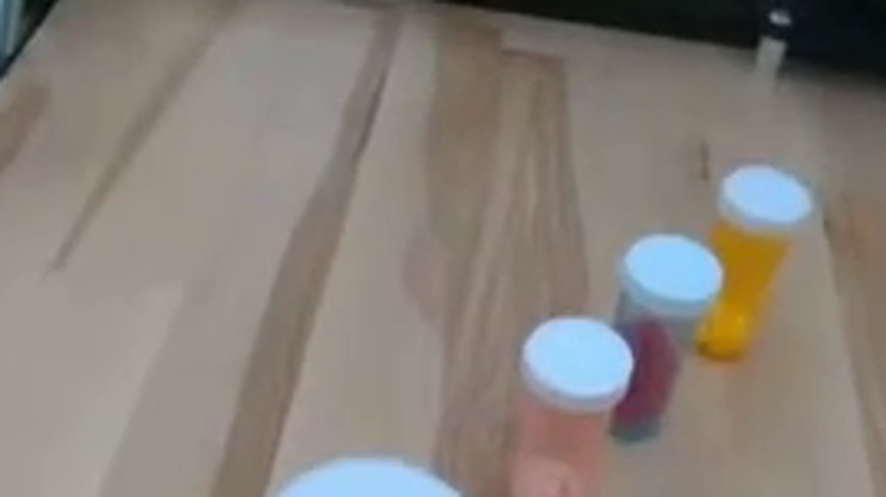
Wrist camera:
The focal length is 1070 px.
Input: Hit the bottle at column 663, row 271 sideways toward the farthest side edge of the frame. Which way is that, right or left?
Output: Left
Input: Which of the white cap at column 578, row 357 or the bottle at column 663, row 271 leaves more empty space between itself and the top of the image?
Output: The white cap
